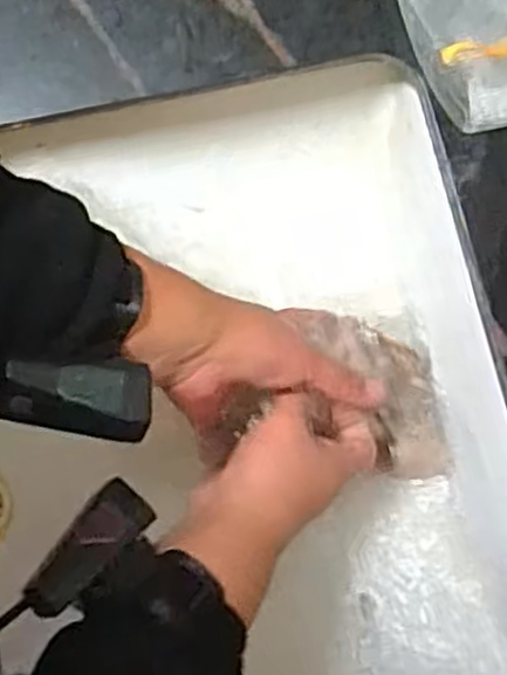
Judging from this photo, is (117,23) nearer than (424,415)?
Yes

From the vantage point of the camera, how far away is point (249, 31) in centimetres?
48.5

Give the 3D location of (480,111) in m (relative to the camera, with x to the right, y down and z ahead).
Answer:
(0.131, -0.131, 0.475)

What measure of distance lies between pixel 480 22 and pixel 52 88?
261 millimetres

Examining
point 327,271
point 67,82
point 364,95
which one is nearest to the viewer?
point 67,82

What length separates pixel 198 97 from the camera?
1.724ft

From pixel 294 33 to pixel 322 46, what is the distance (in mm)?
19

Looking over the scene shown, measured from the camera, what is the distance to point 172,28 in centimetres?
48.7

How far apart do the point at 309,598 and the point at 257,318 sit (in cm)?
23.1

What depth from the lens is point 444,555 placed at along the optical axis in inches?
23.51

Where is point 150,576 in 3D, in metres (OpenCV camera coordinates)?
(-0.051, 0.113, 0.423)

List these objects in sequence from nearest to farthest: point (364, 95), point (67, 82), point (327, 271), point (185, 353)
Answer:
point (185, 353) < point (67, 82) < point (364, 95) < point (327, 271)

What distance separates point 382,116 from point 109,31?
0.624ft

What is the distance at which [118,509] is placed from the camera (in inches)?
17.15

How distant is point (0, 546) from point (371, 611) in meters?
0.25

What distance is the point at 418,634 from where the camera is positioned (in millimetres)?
584

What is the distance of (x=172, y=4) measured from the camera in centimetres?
48.7

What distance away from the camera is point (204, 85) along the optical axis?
1.595ft

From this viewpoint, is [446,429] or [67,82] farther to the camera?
[446,429]

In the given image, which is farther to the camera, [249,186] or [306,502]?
[249,186]

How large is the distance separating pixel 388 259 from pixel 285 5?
193 mm

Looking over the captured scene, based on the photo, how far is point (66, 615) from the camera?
41.3 cm

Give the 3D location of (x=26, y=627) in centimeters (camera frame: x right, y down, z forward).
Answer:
(-10.7, 13.3, 41.0)
